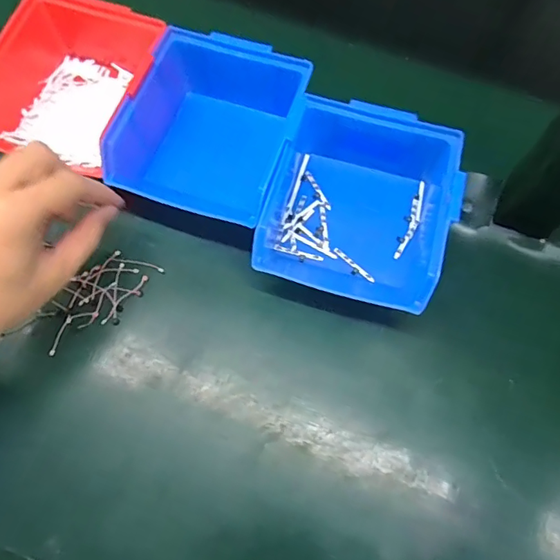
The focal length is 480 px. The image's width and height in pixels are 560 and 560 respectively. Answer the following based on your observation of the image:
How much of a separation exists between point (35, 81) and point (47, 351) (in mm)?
233

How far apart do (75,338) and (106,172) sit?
123 mm

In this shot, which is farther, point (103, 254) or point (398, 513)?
point (103, 254)

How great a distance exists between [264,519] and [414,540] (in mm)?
97

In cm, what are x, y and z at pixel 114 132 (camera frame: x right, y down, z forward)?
(-11.9, -10.6, 34.5)

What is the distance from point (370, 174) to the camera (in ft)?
1.33

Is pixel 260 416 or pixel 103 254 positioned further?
pixel 103 254

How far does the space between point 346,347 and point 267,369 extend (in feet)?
0.20

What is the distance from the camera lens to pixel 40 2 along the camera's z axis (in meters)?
0.38

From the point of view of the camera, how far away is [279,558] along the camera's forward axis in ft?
0.99

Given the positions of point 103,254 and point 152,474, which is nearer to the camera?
point 152,474

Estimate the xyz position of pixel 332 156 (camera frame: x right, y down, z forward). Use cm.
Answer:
(4.5, -10.5, 40.9)

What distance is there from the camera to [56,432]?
329mm

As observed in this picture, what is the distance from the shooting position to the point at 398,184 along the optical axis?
15.75 inches

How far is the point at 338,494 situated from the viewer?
315 mm

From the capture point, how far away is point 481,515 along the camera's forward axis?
313mm

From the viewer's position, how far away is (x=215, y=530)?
0.31 meters

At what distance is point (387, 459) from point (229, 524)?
11.2 cm

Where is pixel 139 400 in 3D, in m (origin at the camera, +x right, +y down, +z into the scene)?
(-0.098, 0.084, 0.335)

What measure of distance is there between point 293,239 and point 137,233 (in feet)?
0.41

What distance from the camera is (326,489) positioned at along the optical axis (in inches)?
12.45
